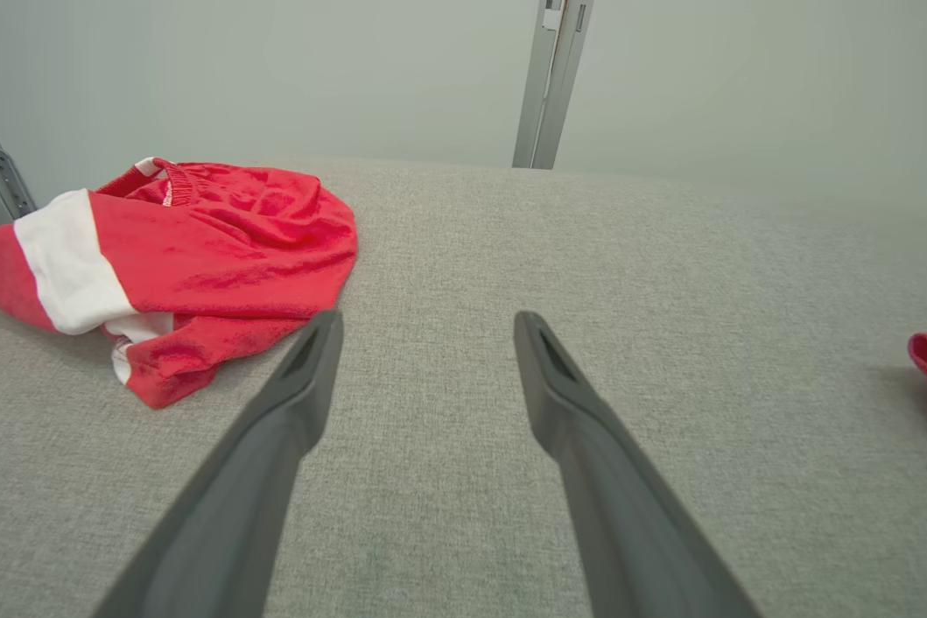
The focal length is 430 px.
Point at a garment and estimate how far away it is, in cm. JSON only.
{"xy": [194, 256], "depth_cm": 23.1}
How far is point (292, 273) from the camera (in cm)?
24.8
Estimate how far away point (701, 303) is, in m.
0.259
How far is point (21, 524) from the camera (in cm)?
15.9
